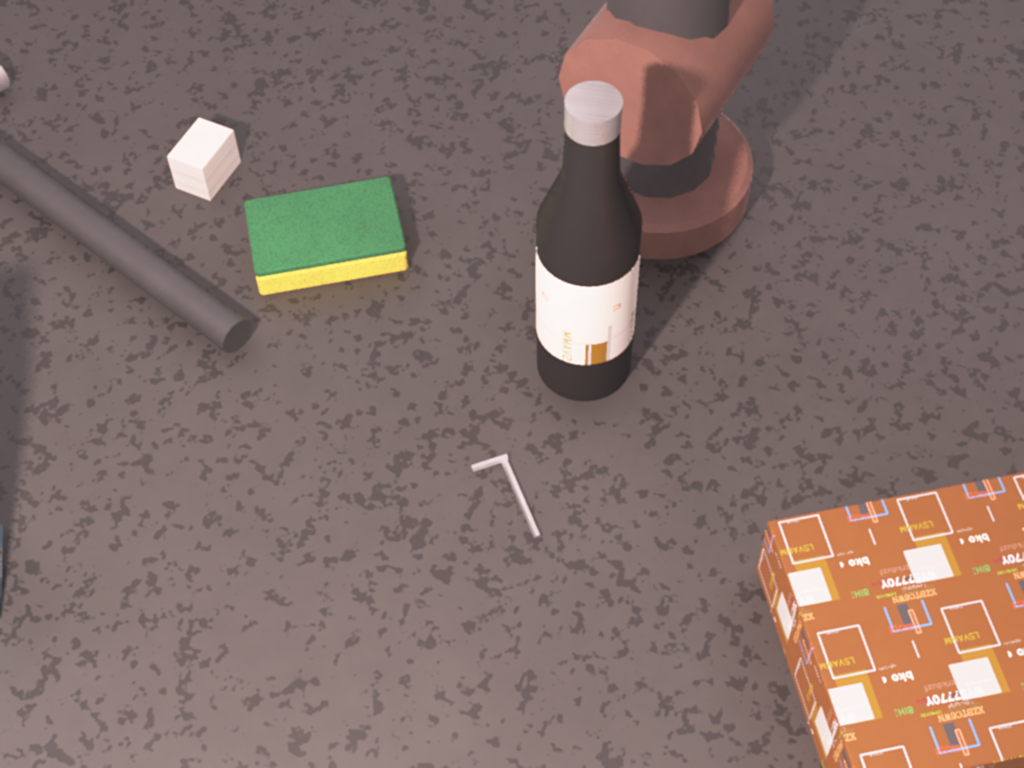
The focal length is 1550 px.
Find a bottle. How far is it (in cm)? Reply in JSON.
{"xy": [587, 254], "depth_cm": 85.4}
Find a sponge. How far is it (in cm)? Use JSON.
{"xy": [325, 235], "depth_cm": 101.8}
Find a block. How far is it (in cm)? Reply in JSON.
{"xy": [204, 159], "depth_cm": 104.8}
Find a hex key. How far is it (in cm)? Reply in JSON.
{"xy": [515, 487], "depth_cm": 93.0}
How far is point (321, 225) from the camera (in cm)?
102.3
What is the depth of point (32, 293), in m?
1.026
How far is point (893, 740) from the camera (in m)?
0.780
